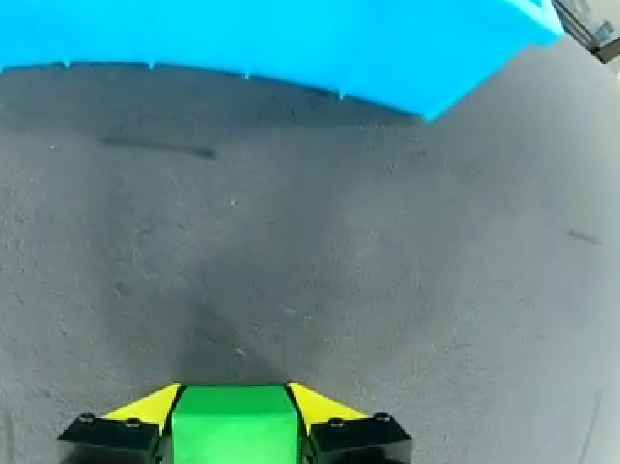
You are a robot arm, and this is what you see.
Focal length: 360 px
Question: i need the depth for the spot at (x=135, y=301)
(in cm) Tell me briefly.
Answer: Measured from the camera, the spot at (x=135, y=301) is 9.0 centimetres away.

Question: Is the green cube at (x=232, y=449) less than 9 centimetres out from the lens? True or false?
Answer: True.

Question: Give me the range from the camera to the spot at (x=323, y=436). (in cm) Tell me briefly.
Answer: The spot at (x=323, y=436) sits 6.7 centimetres from the camera.

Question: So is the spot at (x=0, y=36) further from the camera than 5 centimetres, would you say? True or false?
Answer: True.

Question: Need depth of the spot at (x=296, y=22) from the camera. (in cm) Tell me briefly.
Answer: From the lens, the spot at (x=296, y=22) is about 8.8 centimetres away.

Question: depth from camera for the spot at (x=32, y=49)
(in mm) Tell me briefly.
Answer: The depth of the spot at (x=32, y=49) is 86 millimetres.

